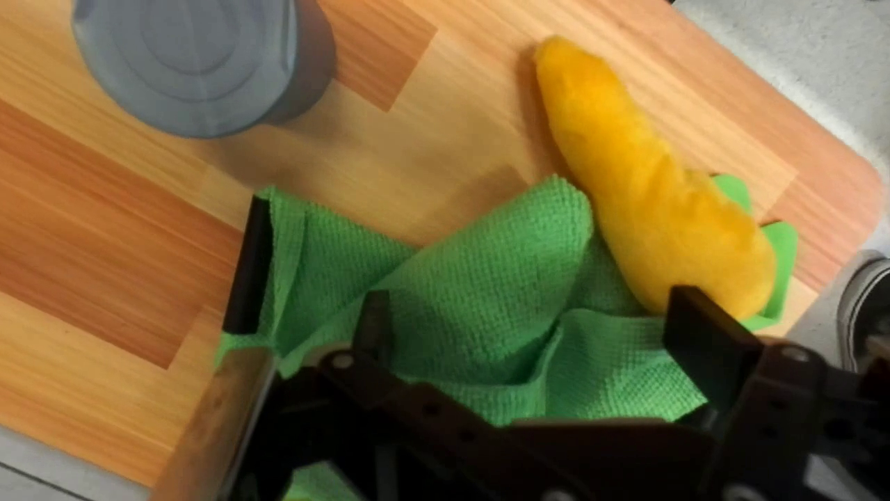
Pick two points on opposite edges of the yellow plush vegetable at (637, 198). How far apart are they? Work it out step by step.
True size ≈ 9.9 cm
Opposite edges: (542, 96), (748, 316)
Size in the image = √((748 − 542)² + (316 − 96)²) = 301 px
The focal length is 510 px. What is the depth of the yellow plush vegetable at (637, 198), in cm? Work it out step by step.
Depth = focal length × true size ÷ size in the image = 510 × 9.9 ÷ 301 = 16.8 cm
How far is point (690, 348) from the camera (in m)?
0.147
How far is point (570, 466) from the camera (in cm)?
8.5
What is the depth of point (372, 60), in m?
0.173
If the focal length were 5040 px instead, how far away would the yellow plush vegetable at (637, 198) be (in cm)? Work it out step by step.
Depth = focal length × true size ÷ size in the image = 5040 × 9.9 ÷ 301 = 165.8 cm
